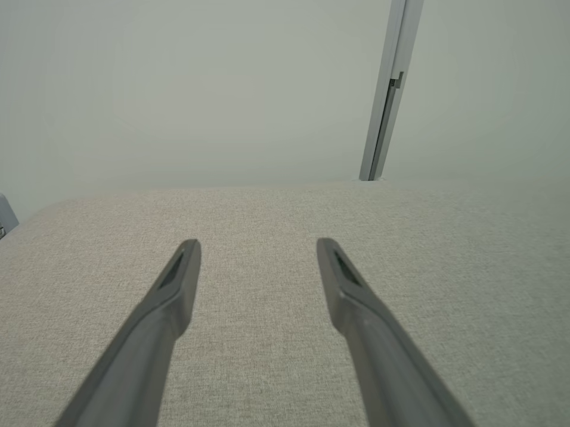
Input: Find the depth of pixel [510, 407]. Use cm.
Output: Depth: 19.0 cm.
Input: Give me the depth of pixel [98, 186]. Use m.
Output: Close to 0.726 m.
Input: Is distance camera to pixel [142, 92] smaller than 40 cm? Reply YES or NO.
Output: NO
